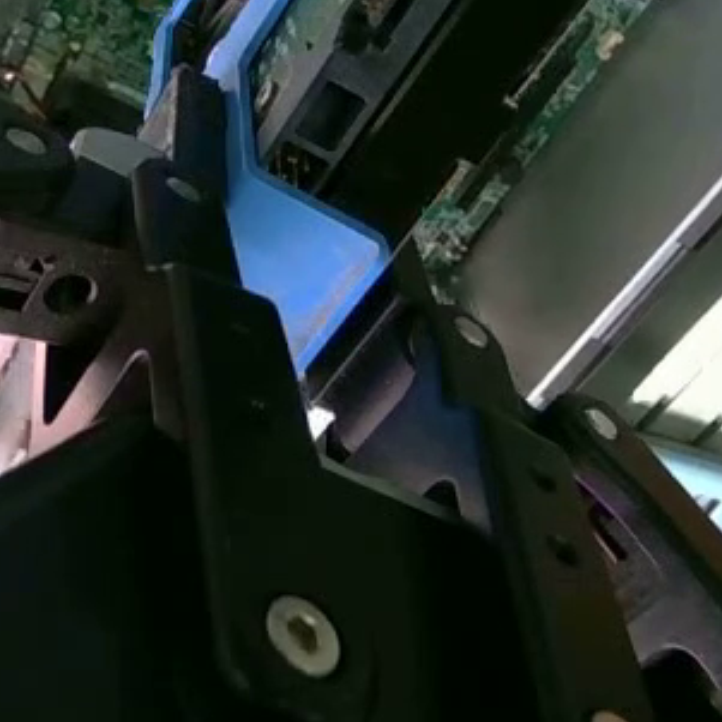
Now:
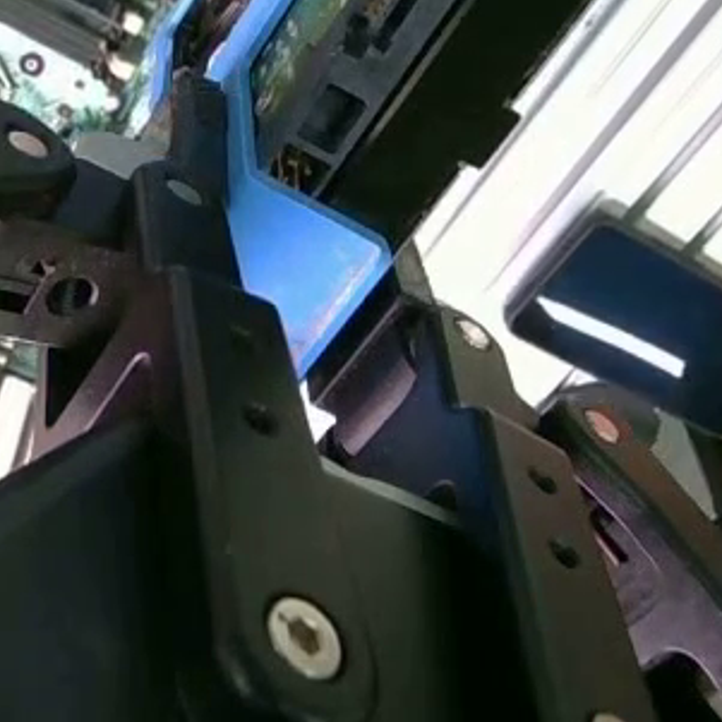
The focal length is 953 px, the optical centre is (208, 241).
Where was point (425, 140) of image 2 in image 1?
moved
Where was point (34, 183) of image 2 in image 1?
on the gripper
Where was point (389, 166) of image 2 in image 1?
moved
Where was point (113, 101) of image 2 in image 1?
out of view
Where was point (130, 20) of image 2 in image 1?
out of view
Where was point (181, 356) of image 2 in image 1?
on the gripper
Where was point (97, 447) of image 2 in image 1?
on the gripper
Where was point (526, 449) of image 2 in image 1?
on the gripper
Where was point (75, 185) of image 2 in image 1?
on the gripper
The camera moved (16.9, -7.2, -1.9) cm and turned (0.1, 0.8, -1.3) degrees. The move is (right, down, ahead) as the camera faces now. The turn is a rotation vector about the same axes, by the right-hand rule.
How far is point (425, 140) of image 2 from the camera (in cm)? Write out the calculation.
Match in image 1: it moved, so can't triangulate
Depth ≈ 12.9 cm
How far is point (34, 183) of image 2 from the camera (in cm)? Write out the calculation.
Match in image 1: it moves with the camera, so can't triangulate
Depth ≈ 10.3 cm
